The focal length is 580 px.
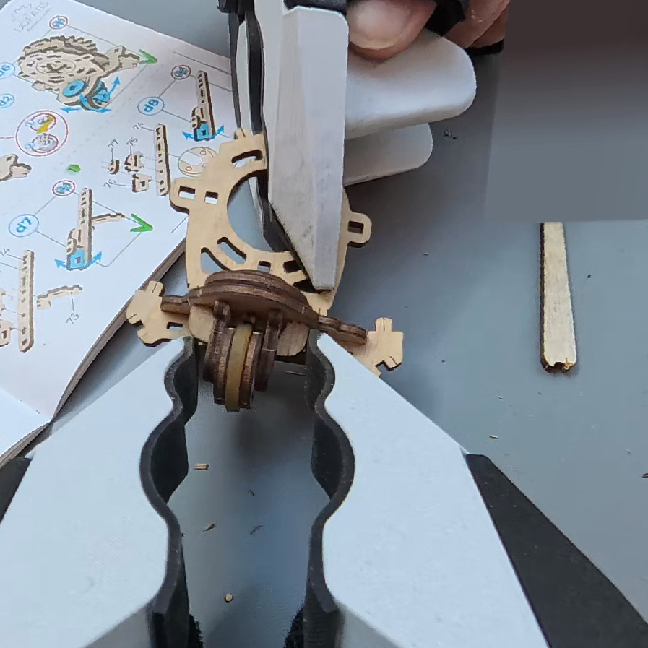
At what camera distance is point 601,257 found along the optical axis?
19.4cm

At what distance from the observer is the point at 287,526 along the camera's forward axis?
149mm

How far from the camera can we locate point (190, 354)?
12.2cm

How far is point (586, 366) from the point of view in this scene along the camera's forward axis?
6.90 inches

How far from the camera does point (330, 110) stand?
0.15 m

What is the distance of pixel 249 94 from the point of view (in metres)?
0.18

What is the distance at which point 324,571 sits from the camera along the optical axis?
2.83 inches

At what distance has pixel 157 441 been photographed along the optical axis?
0.09 meters

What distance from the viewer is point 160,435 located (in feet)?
0.31
